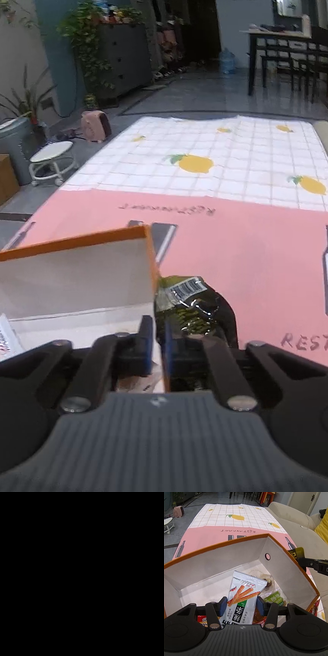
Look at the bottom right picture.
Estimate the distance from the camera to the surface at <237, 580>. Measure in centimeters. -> 16.1 cm.
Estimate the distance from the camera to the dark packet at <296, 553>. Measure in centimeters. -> 20.0 cm.
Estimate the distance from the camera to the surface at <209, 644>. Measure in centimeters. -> 3.9 cm.
